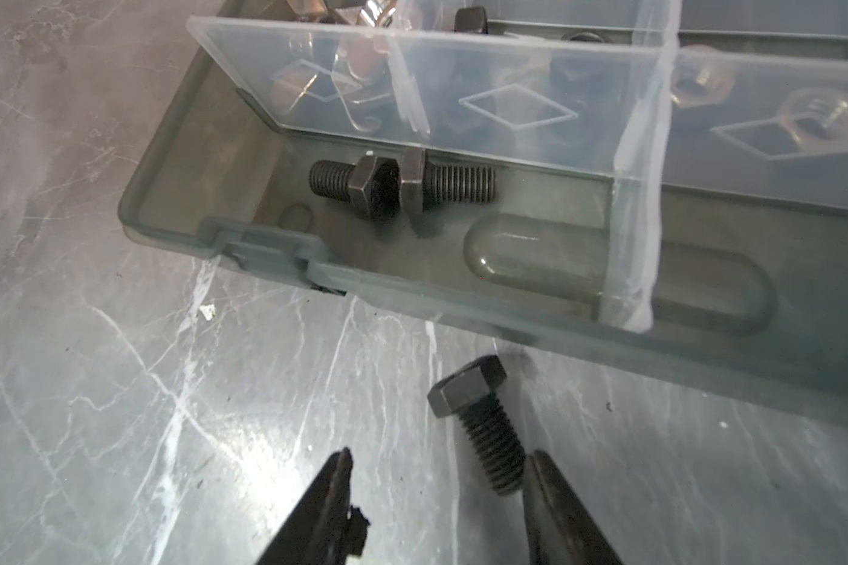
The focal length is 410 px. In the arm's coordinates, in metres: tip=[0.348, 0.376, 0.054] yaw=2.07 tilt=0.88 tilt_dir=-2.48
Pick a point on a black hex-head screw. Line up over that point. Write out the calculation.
Black hex-head screw: pixel (460, 396)
Going straight down, the gripper lands at: (456, 459)
Offset right in the image ~ 0.005 m
Offset up in the image ~ 0.017 m
Image right, in the arm's axes = (cos(yaw), sin(yaw)) = (cos(2.07), sin(2.07)) = (-0.479, 0.878)
Image up, in the arm's axes = (-sin(yaw), cos(yaw)) = (-0.878, -0.479)
Move = offset right * image right + offset up * image up = 0.005 * (-0.479, 0.878) + 0.017 * (-0.878, -0.479) = (-0.017, -0.004) m
Goal = tip + move = (0.348, 0.376) + (-0.017, -0.004) = (0.331, 0.372) m
Distance to move = sqrt((-0.017)**2 + (-0.004)**2) = 0.017 m
Lined up to begin with (within 0.02 m)? 0.017 < 0.02, so yes
